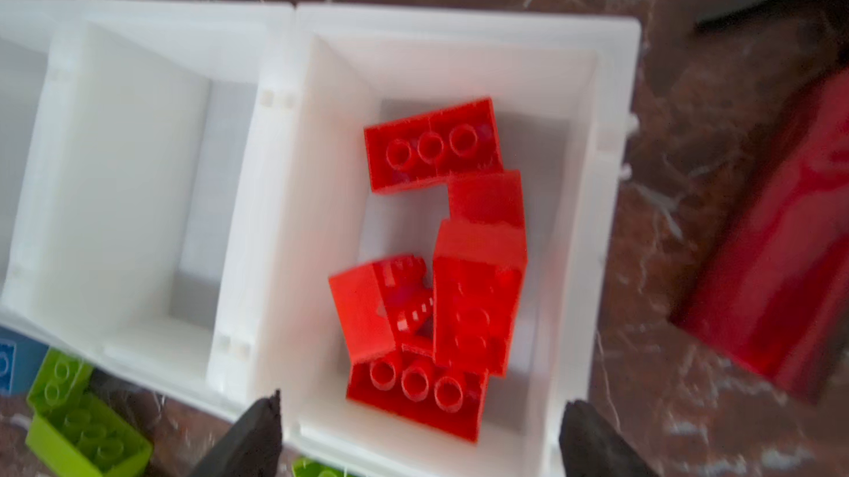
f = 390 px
Suppose something hits the green brick at (82,440) on the side opposite the red lego at (427,147). Does the green brick at (82,440) move left or right in the image? right
In a Ken Burns effect going from the red lego at (427,147) to the green brick at (82,440), does the view drift left or right? left
In a coordinate system for this image where y increases upward, would the red lego at (427,147) get a lower y value than the green brick at (82,440)? no
